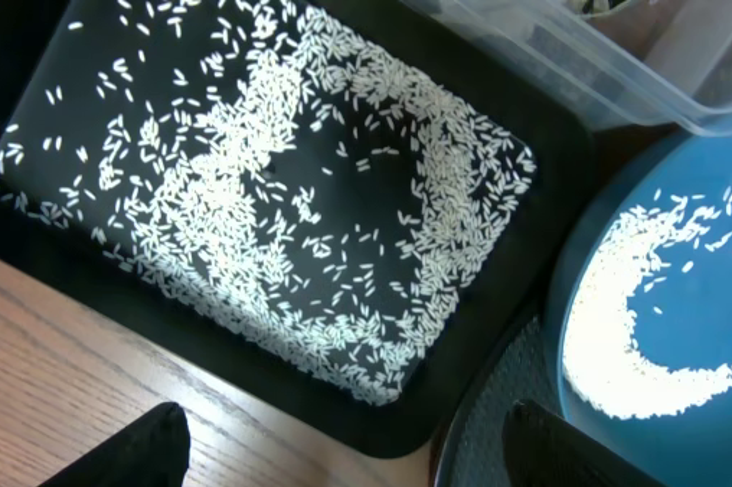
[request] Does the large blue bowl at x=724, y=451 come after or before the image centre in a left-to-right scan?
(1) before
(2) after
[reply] (2) after
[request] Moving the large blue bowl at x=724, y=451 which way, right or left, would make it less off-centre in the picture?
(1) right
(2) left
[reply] (2) left
